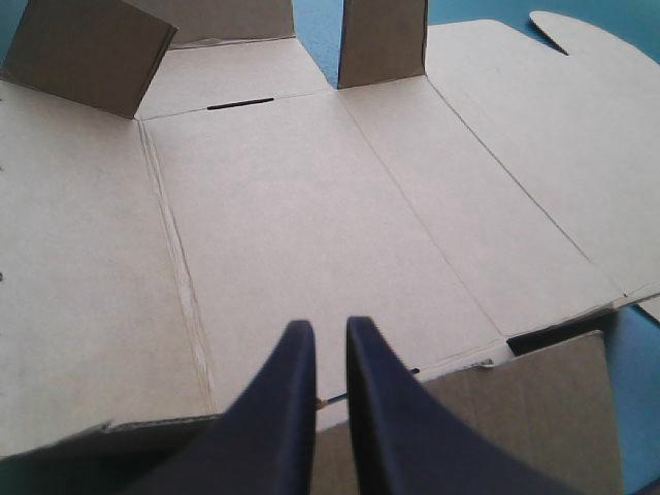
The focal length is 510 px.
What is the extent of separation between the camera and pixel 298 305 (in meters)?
0.32

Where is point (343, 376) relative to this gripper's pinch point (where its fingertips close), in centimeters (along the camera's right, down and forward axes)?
(0.9, 5.7, 17.3)

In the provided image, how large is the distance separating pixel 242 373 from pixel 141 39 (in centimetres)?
26.7

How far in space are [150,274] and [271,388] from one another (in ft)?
0.86

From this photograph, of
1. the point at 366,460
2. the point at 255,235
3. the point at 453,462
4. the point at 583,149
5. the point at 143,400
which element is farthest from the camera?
the point at 583,149

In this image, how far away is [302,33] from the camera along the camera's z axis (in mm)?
555

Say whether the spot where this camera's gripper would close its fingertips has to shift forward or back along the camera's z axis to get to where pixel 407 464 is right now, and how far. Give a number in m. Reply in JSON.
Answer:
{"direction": "back", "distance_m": 0.057}

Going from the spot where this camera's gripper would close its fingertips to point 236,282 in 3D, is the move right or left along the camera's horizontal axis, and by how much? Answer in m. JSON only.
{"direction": "left", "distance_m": 0.060}

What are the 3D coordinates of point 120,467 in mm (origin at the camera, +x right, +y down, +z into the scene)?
(-100, 120, 251)

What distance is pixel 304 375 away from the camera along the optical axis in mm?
90

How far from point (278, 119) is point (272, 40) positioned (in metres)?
0.14

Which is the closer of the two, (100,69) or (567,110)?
(100,69)

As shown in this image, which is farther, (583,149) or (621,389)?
(583,149)

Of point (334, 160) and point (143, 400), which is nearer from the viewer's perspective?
point (143, 400)

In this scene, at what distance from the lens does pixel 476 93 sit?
506 millimetres

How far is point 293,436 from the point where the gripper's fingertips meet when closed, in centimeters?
4.8

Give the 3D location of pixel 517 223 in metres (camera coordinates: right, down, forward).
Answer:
(0.145, 0.001, 0.388)

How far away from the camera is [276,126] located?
1.454ft

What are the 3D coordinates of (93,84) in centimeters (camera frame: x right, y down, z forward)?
(-18.6, -11.1, 41.1)

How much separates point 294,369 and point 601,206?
1.280ft

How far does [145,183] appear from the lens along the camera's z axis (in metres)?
0.38

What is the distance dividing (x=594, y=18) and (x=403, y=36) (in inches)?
12.71

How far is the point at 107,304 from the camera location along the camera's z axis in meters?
0.31

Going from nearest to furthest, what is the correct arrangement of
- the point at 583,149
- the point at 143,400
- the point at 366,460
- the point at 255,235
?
the point at 366,460 < the point at 143,400 < the point at 255,235 < the point at 583,149

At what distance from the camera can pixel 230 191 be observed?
0.39 metres

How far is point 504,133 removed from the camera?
46.4 cm

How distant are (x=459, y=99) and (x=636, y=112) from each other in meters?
0.17
